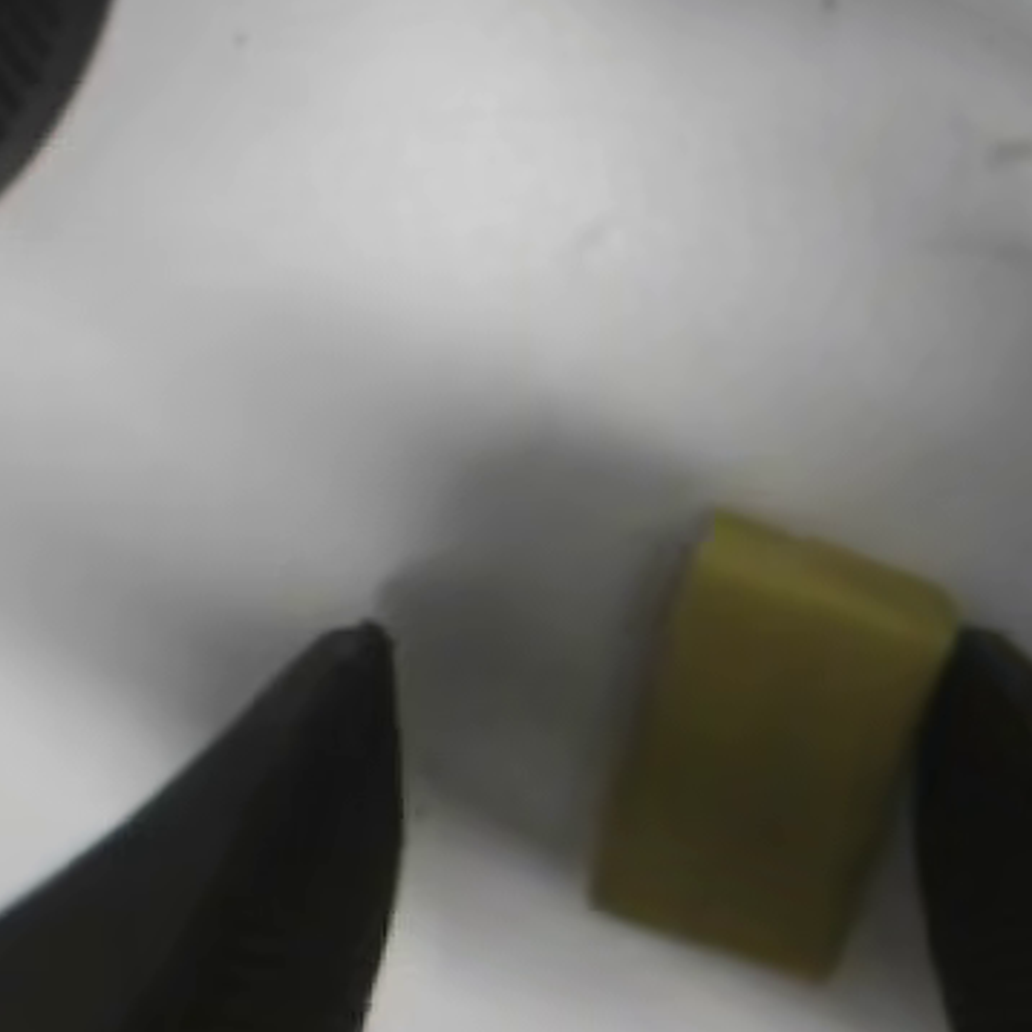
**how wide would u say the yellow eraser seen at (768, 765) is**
0.022 m

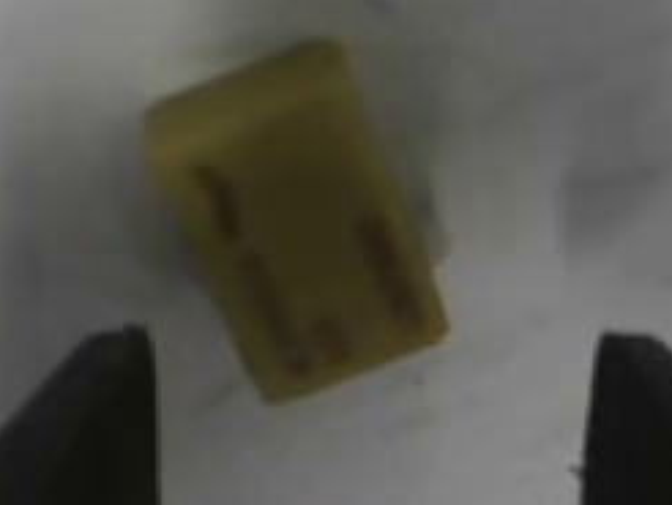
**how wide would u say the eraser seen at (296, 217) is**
0.023 m

